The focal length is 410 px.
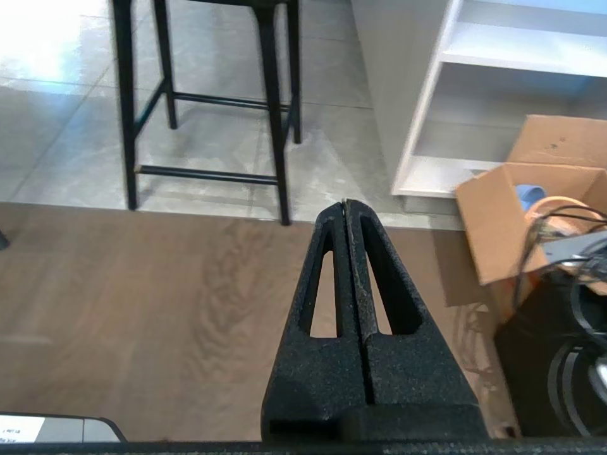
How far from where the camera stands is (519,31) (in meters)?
0.885

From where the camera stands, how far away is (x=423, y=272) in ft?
3.283

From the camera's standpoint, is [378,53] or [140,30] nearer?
[378,53]

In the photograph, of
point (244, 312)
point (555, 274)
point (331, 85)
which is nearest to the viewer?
point (555, 274)

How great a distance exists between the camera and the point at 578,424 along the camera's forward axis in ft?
1.855

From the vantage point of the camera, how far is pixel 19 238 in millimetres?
978

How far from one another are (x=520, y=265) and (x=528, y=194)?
0.844 feet

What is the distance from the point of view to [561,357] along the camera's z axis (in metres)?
0.616

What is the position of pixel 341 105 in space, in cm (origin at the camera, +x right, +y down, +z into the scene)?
(14.1, -45.5, 151.1)

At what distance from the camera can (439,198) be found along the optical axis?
45.05 inches

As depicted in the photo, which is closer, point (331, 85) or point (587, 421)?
point (587, 421)

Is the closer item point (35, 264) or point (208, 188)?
point (35, 264)

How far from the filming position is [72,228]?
3.316 feet

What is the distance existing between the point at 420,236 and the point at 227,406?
0.641m

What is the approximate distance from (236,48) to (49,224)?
3.690 feet

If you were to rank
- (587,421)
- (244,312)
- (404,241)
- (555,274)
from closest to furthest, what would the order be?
(587,421), (555,274), (244,312), (404,241)

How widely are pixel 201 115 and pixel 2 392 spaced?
3.143 ft

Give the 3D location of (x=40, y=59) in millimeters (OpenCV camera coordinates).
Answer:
(-996, -637, 1554)

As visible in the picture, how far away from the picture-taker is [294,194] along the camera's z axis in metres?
1.156

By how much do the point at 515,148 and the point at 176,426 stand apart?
0.917 m

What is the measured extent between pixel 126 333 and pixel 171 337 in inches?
3.60

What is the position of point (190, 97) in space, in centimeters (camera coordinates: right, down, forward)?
(-33.8, -39.1, 121.8)

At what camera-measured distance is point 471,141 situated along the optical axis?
1.198 metres
